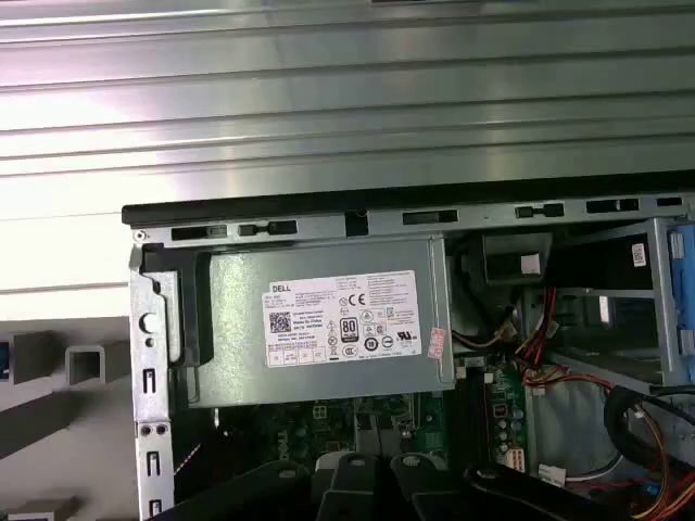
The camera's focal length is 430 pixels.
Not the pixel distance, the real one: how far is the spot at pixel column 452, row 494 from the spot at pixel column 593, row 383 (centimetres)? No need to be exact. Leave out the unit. 33
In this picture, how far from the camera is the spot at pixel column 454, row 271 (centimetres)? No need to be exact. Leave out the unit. 37
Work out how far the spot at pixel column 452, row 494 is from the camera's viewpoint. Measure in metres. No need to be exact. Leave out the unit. 0.09
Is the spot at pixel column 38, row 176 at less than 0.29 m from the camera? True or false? False
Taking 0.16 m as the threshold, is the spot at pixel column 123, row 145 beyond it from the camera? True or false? True
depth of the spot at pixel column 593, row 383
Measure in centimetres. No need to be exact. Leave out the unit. 36
